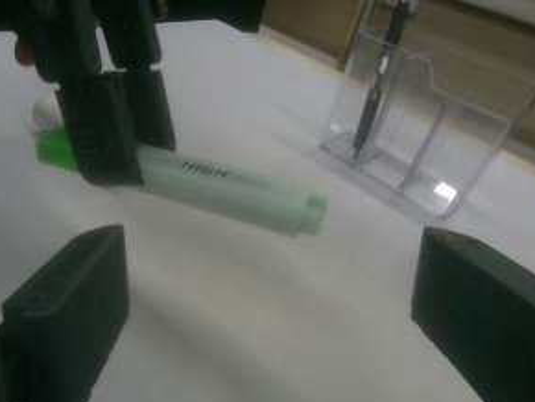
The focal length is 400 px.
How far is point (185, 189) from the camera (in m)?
0.157
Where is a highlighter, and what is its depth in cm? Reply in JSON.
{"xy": [231, 189], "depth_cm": 15.4}
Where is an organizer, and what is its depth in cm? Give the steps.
Pixel: (441, 118)
Opposite edges: (344, 77), (496, 153)
Size in the image = √((496 − 344)² + (153 − 77)²) = 170 px
Actual size ≈ 12.6 cm
Distance = focal length × actual size ÷ size in the image = 400 × 12.6 ÷ 170 = 29.6 cm
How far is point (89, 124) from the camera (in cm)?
14.3
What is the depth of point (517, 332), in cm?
6.9
